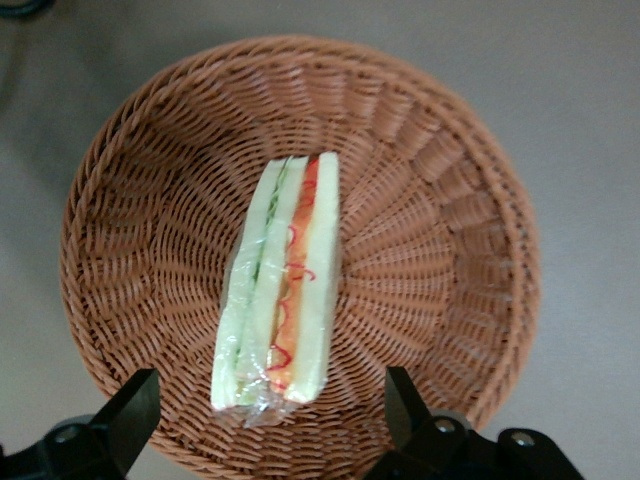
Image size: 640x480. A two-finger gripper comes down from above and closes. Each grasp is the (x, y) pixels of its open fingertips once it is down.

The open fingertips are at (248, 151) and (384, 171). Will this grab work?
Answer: No

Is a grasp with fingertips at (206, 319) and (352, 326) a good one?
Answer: Yes

